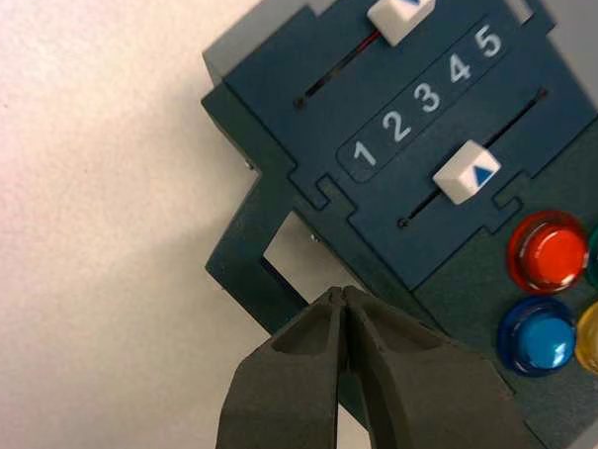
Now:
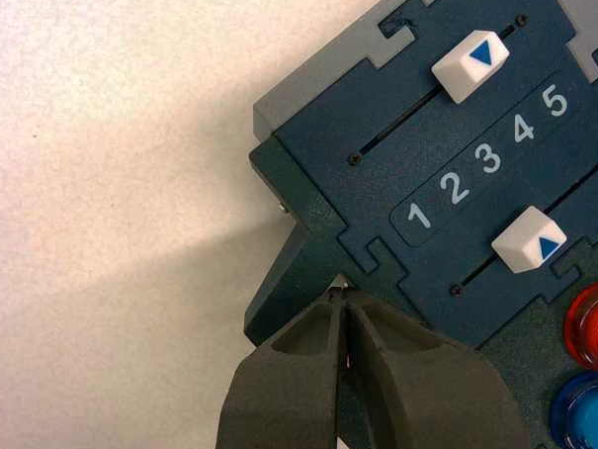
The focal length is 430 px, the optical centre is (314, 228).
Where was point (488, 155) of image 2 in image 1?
[427, 95]
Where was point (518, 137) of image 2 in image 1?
[454, 77]
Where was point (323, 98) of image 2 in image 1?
[268, 45]
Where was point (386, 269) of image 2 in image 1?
[336, 205]
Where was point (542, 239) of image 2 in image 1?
[476, 168]
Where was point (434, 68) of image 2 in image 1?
[370, 12]
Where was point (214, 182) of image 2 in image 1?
[184, 146]
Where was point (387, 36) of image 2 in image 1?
out of view
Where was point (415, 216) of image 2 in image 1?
[361, 153]
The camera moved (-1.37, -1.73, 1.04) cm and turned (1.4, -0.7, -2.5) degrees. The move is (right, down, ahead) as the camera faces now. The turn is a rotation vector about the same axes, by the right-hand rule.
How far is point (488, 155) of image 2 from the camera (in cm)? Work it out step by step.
Match in image 1: (427, 95)
Lens distortion: small
Without the rotation = (427, 95) rotated by (-1.4, 0.7, 2.5) degrees = (437, 111)
Parallax in x = 437 - 488 = -51 px
Pixels from centre = 437 - 314 = 123 px
Depth = (focal length × move right - pixels from centre × move ahead) / parallax = (430 × (-1.37) - 123 × 1.04) / (-51) = (-589.1 - 127.92) / (-51) = -717.02 / (-51) = 14.1 cm
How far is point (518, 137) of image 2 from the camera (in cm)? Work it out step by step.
Match in image 1: (454, 77)
Lens distortion: small
Without the rotation = (454, 77) rotated by (-1.4, 0.7, 2.5) degrees = (465, 94)
Parallax in x = 465 - 518 = -53 px
Pixels from centre = 465 - 314 = 151 px
Depth = (focal length × move right - pixels from centre × move ahead) / parallax = (430 × (-1.37) - 151 × 1.04) / (-53) = (-589.1 - 157.04) / (-53) = -746.14 / (-53) = 14.1 cm
